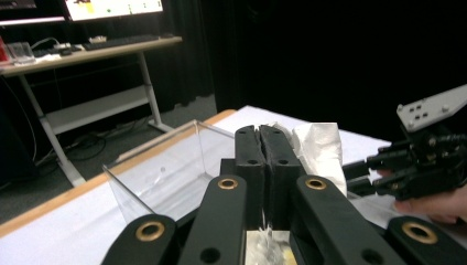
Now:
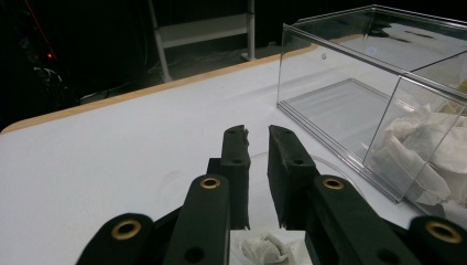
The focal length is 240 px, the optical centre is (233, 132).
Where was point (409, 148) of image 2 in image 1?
out of view
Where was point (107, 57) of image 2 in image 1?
out of view
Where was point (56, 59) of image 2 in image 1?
out of view
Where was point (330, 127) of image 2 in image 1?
hidden
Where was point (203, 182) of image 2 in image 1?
on the gripper
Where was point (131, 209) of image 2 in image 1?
out of view
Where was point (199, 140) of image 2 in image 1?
out of view
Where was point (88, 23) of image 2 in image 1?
out of view
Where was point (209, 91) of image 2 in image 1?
[62, 222]
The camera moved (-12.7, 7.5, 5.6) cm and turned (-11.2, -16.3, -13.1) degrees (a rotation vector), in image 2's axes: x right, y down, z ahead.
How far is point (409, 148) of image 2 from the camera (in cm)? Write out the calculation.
Match in image 1: out of view, so can't triangulate
Depth ≈ 19.1 cm
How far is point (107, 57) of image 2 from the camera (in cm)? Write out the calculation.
Match in image 1: out of view, so can't triangulate
Depth ≈ 150.5 cm
